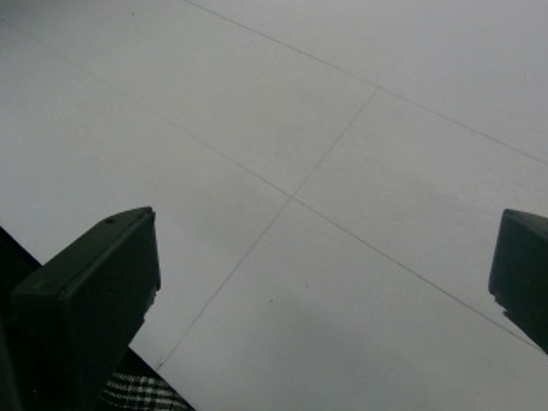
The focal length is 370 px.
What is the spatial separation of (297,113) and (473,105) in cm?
10.5

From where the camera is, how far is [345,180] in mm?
207

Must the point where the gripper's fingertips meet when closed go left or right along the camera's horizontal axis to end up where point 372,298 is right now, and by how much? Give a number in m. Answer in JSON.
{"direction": "right", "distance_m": 0.034}

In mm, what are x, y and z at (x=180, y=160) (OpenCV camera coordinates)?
(-56, -27, 227)

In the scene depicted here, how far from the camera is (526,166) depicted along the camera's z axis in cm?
19.6

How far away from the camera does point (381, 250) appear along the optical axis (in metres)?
0.187

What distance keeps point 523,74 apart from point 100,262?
0.840 feet

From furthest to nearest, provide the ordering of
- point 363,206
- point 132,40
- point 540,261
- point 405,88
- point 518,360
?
point 132,40 → point 405,88 → point 363,206 → point 518,360 → point 540,261

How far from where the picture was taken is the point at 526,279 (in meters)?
0.082

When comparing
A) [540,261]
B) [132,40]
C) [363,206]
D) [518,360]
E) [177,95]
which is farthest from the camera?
[132,40]

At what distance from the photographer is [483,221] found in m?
0.186

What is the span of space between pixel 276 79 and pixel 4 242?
19.0 centimetres

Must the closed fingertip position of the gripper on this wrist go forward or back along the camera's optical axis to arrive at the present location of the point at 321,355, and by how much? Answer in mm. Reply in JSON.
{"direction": "forward", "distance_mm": 59}

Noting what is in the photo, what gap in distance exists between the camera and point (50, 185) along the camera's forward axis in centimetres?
23.1

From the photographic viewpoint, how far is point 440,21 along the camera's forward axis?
24.8 cm

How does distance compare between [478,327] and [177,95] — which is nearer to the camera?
[478,327]

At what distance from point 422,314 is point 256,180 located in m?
0.111

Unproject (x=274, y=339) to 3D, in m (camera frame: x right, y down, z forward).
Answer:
(0.001, 0.064, 0.176)

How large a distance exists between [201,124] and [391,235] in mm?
134

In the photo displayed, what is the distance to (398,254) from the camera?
18.6cm

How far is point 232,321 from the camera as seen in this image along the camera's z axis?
0.183 metres

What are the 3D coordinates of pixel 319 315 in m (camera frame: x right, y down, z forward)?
(0.022, 0.053, 0.178)

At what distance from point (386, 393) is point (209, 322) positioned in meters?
0.087

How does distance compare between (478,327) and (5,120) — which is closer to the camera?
(478,327)

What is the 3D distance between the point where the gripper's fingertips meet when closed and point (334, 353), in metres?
0.086

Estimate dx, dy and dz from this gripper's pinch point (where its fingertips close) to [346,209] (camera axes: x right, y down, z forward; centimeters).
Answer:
(2.6, -0.4, 8.7)
